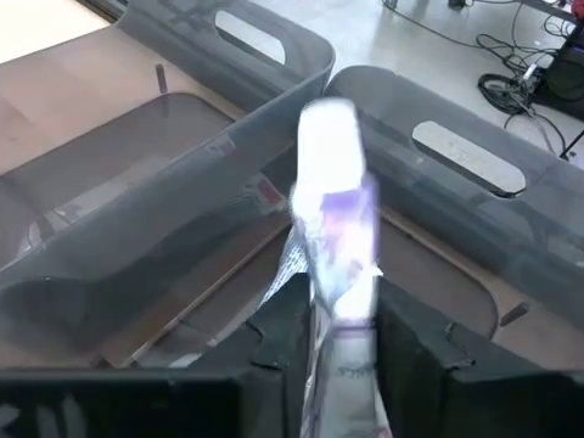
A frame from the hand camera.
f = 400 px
Question: Quick one: the bin at [477, 243] or the small white tube at [330, 208], which is farther out from the camera?
Answer: the bin

Question: What's the z-distance of pixel [411, 376] from the camera? (Unit: cm)
Answer: 6.9 cm

Question: Compared with pixel [364, 355], is pixel [55, 299] closer to the camera?
Answer: nope

Question: quick check: pixel [214, 265] or pixel [386, 366] closer to cam?
Answer: pixel [386, 366]

Question: Judging from the image, how far is the small white tube at [330, 208] from pixel [386, 366]? (Unit: cm)
Answer: 3.5 cm

